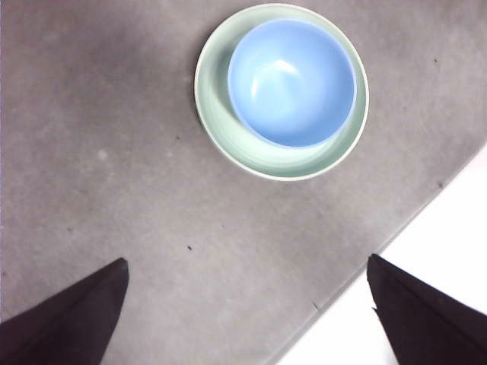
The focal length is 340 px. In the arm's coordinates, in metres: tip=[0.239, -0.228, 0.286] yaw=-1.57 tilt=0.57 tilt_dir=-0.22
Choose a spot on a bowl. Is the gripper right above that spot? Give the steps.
Bowl: pixel (291, 80)
Going straight down, the gripper lands at: (217, 255)
Error right in the picture ≈ 0.083 m
Error up in the picture ≈ 0.203 m
Picture right, in the arm's axes = (cos(yaw), sin(yaw)) = (cos(-1.57), sin(-1.57)) = (0.001, -1.000)
Picture up, in the arm's axes = (-sin(yaw), cos(yaw)) = (1.000, 0.001)
Move = error right × picture right + error up × picture up = 0.083 × (0.001, -1.000) + 0.203 × (1.000, 0.001) = (0.203, -0.083) m
Target = tip + move = (0.239, -0.228) + (0.203, -0.083) = (0.442, -0.311) m
Distance to move = √(0.203² + (-0.083)²) = 0.219 m
Lined up (within 0.02 m)? 0.219 ≥ 0.02, so no
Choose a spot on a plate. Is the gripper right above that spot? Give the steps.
Plate: pixel (228, 133)
Going straight down, the gripper lands at: (217, 255)
Error right in the picture ≈ 0.010 m
Error up in the picture ≈ 0.135 m
Picture right, in the arm's axes = (cos(yaw), sin(yaw)) = (cos(-1.57), sin(-1.57)) = (0.001, -1.000)
Picture up, in the arm's axes = (-sin(yaw), cos(yaw)) = (1.000, 0.001)
Move = error right × picture right + error up × picture up = 0.010 × (0.001, -1.000) + 0.135 × (1.000, 0.001) = (0.135, -0.010) m
Target = tip + move = (0.239, -0.228) + (0.135, -0.010) = (0.374, -0.238) m
Distance to move = √(0.135² + (-0.010)²) = 0.135 m
Lined up (within 0.02 m)? 0.135 ≥ 0.02, so no
